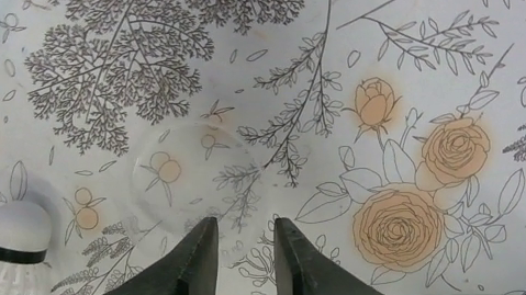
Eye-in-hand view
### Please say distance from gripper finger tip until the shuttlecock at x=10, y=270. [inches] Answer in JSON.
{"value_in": 4.2}

